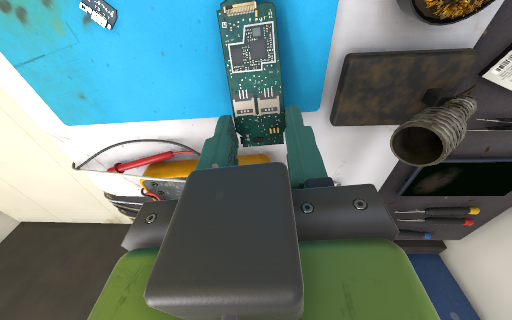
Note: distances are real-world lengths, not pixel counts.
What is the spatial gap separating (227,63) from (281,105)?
5.0 centimetres

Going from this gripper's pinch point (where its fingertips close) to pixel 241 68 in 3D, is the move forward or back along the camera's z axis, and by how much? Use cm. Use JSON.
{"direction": "back", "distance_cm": 1.8}

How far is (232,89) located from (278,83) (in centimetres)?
3.5

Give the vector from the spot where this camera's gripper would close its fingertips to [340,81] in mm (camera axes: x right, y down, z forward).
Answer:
(67, -37, 3)

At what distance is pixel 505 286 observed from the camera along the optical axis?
309mm

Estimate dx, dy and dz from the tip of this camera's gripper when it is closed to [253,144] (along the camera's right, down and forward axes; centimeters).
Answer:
(-0.6, 1.5, 0.7)

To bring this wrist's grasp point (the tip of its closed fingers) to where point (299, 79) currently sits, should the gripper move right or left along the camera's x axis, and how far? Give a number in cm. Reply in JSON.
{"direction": "right", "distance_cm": 3.4}

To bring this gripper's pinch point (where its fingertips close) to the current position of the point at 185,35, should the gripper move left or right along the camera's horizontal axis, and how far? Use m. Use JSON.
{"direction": "left", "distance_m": 0.057}

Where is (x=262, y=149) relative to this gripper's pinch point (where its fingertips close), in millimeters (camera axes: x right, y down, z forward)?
(4, 16, 65)

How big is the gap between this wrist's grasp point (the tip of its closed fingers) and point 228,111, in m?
0.05

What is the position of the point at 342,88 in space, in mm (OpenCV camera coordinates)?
(71, -59, 157)

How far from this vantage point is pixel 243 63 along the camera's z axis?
0.447ft

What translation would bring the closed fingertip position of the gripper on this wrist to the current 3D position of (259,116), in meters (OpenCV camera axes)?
(-0.001, -0.007, -0.004)

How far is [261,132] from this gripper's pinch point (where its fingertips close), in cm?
0.6

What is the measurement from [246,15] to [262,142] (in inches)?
3.48

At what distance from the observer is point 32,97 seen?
184 millimetres

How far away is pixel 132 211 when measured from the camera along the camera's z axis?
0.33m

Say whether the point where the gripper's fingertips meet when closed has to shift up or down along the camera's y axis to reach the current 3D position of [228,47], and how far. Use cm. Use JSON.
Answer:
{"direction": "up", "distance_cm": 4.9}

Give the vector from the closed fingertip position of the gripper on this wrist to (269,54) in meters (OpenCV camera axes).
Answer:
(0.006, -0.045, -0.023)

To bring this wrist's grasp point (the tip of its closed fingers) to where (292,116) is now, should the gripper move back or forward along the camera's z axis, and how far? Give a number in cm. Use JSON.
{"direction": "back", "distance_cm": 2.5}
